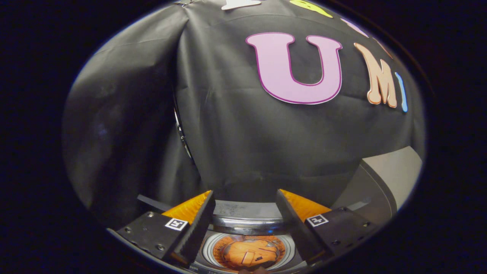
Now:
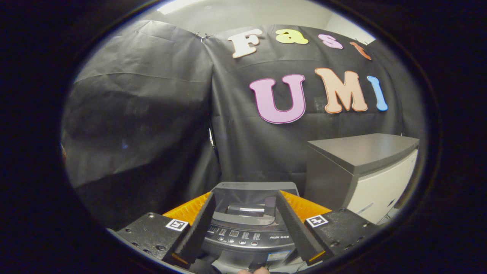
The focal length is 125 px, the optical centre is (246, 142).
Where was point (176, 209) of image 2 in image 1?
on the gripper
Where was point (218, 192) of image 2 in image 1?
hidden
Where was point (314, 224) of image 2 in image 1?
on the gripper
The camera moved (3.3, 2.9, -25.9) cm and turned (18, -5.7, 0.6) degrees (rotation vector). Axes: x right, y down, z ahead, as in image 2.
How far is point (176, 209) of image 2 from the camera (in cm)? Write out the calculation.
Match in image 1: it moves with the camera, so can't triangulate
Depth ≈ 9.0 cm
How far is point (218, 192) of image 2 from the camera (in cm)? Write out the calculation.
Match in image 1: hidden, so can't triangulate
Depth ≈ 48.8 cm
